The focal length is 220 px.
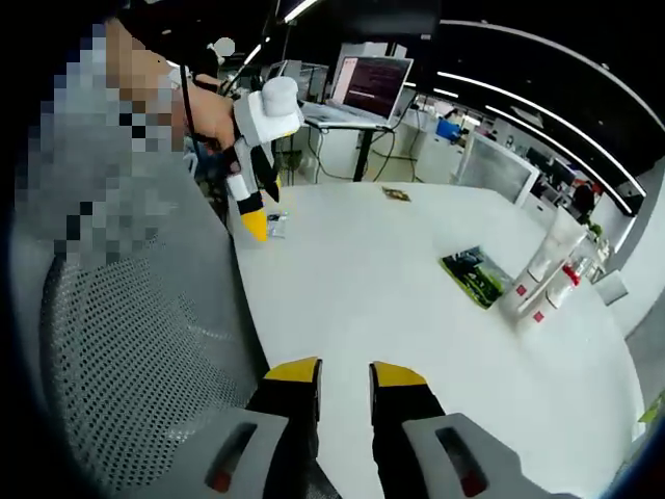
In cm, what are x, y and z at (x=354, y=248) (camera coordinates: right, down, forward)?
(1.2, -1.7, 31.7)

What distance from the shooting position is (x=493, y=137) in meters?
4.06

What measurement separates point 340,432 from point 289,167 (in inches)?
88.11

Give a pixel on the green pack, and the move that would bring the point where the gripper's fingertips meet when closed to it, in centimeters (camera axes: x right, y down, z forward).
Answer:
(476, 276), offset (20.9, -2.9, 19.9)

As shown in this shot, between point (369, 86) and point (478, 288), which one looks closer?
point (478, 288)

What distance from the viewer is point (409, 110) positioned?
2.66 metres

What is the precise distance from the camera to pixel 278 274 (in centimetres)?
25.5

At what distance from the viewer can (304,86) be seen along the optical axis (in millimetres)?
3752

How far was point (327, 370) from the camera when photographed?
183mm

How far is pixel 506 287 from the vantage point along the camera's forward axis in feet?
1.05

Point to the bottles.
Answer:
[546, 276]

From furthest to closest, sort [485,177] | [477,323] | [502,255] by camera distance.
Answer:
[485,177], [502,255], [477,323]

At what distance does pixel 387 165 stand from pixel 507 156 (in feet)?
7.71

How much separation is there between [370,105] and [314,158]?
136.0cm

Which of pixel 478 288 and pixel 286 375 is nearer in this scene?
pixel 286 375

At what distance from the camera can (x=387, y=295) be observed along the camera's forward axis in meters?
0.26

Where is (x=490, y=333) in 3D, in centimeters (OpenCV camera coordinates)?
(20.2, 10.1, 24.6)

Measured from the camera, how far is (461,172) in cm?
109.1

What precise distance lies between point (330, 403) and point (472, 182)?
4.310 feet
